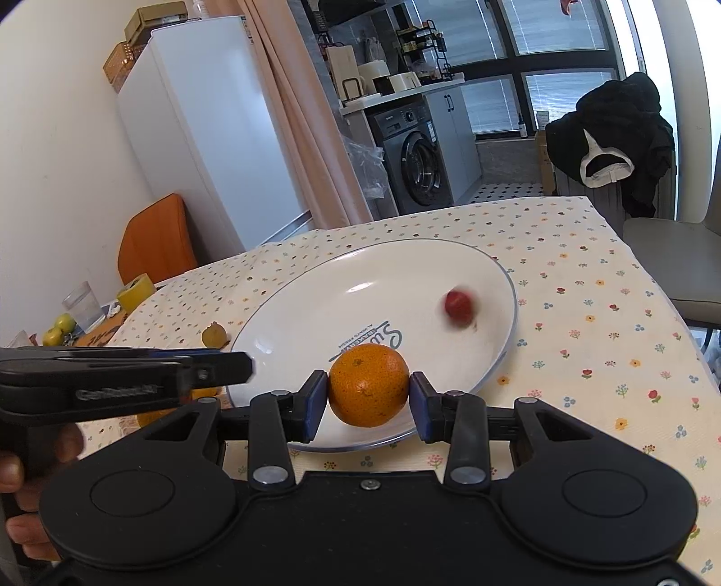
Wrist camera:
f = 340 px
Can you tell how far the white plate is from the camera? Give it in cm. Digits only.
28.7
Do you think the fridge or the red fruit at <459, 306> is closer to the camera?
red fruit
Hey, how wide's the red fruit at <459, 306>? Give it in cm. Digits only.
2.1
